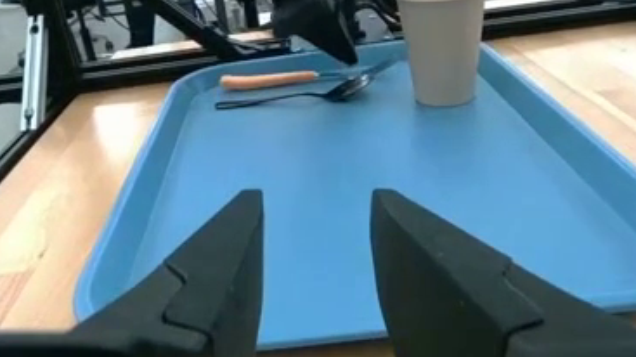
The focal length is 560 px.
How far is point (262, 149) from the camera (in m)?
0.498
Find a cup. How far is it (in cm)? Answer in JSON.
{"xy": [439, 2], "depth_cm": 47.7}
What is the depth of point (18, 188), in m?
0.506
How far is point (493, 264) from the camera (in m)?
0.073
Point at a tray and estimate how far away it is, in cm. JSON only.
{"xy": [498, 160], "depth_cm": 42.2}
